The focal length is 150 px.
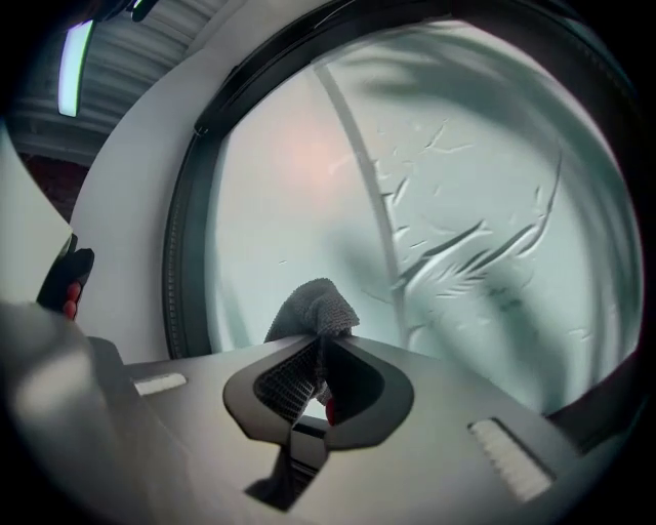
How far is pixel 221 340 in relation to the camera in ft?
0.86

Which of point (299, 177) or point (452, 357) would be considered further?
point (299, 177)

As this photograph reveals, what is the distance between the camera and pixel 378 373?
5.8 cm

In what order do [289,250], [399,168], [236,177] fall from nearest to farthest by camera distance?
[399,168]
[289,250]
[236,177]

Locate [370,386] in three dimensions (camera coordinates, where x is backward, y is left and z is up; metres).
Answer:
(-0.062, -0.021, -0.063)

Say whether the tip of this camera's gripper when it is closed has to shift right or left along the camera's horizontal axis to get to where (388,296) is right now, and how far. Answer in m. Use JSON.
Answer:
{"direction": "right", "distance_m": 0.060}

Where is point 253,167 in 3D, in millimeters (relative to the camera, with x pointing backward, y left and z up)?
(-256, 143, 176)

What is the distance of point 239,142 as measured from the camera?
320 mm

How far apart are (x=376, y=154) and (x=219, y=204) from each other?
355 mm

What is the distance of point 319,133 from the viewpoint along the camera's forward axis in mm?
184

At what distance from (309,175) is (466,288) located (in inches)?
8.11

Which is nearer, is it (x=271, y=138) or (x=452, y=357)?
(x=452, y=357)

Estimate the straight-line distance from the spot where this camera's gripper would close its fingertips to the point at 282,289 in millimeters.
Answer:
97

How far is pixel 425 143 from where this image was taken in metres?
0.12

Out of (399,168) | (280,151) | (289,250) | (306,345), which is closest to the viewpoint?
(306,345)

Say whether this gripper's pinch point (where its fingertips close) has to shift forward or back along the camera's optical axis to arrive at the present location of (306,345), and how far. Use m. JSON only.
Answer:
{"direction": "back", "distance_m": 0.021}

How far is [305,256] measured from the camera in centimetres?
17.4

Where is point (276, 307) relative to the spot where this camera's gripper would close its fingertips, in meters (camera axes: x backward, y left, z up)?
(-0.085, 0.060, -0.010)

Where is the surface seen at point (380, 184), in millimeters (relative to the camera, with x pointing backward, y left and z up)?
(-138, -51, 73)

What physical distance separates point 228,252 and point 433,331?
329mm

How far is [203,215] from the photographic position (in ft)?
1.11

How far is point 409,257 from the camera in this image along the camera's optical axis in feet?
0.40

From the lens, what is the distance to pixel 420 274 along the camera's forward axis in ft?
0.38

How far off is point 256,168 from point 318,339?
298 millimetres

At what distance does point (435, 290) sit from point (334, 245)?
101mm
